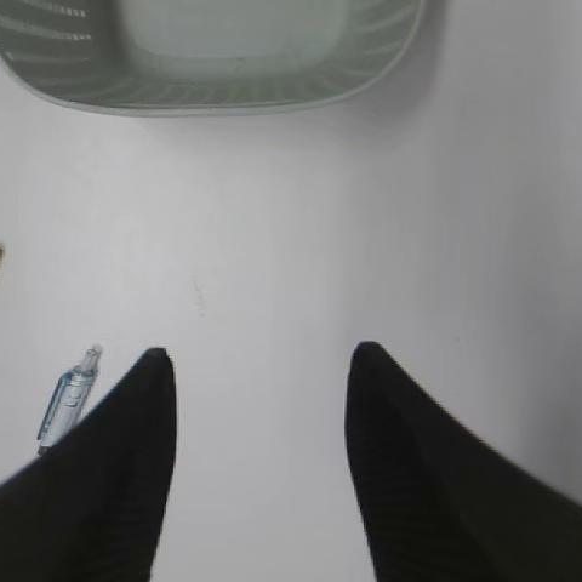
How far sideways must you move the gripper to be aligned with the white pen @ (73, 388)?
left 3.7 inches

Suppose you drive the end effector forward by 10 inches. Would you still come up short of the white pen @ (73, 388)? (Y/N)
N

